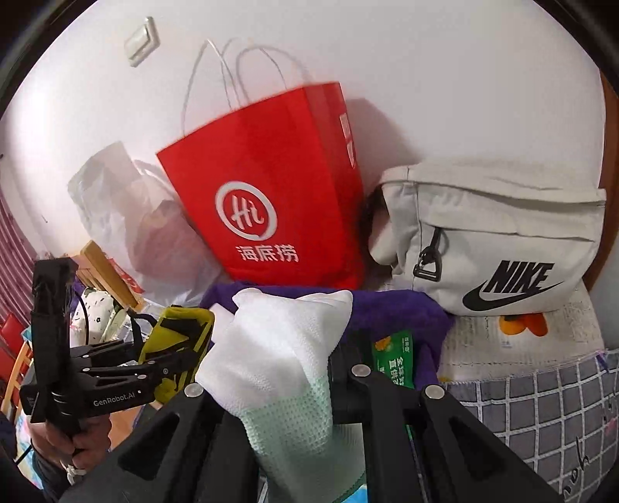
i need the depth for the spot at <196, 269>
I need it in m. It's about 0.375 m away.
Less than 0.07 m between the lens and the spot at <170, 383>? Nope
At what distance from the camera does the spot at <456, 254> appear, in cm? Depth: 21.9 cm.
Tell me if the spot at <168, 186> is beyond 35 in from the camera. Nope
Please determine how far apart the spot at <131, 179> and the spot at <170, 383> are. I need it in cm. It's about 29.2 cm.
